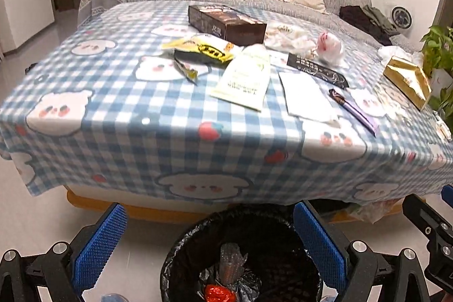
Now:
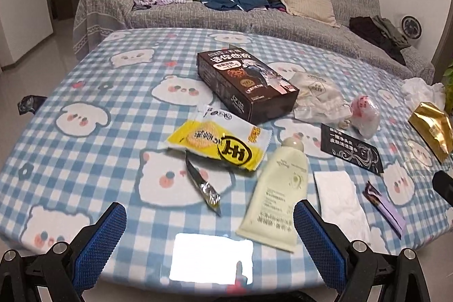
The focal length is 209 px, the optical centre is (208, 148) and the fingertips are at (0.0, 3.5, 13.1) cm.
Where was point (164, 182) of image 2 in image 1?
[155, 69]
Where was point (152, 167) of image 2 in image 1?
[147, 63]
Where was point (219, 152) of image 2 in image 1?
[199, 49]
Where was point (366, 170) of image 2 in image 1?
[332, 84]
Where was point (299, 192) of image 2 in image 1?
[262, 74]
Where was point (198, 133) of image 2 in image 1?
[185, 42]
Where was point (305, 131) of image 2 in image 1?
[273, 54]
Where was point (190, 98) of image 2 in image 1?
[181, 33]
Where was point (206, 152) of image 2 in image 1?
[189, 49]
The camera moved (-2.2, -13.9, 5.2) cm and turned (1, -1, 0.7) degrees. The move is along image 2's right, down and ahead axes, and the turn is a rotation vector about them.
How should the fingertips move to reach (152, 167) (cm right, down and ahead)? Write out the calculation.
Same point in image 1: (147, 63)
Lens distortion: too large to triangulate
Depth by eye ≈ 22.8 cm
Right of the camera ≈ -6.3 cm
Down from the camera ≈ 2.2 cm
From the fingertips = (right, down, depth) - fingertips = (-6.3, 2.2, 22.8) - (0.0, 3.5, 13.1) = (-6.3, -1.3, 9.7) cm
Between the fingers? no
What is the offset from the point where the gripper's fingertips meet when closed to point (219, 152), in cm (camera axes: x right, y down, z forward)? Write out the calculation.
Same point in image 1: (199, 49)
Lens distortion: too large to triangulate
Depth by eye ≈ 22.4 cm
Right of the camera = (x - centre x) × depth / focal length = (219 - 208) × 22.4 / 209 = 1.2 cm
Down from the camera = (y - centre y) × depth / focal length = (152 - 148) × 22.4 / 209 = 0.4 cm
From the fingertips = (right, down, depth) - fingertips = (1.2, 0.4, 22.4) - (0.0, 3.5, 13.1) = (1.2, -3.1, 9.3) cm
Between the fingers? no
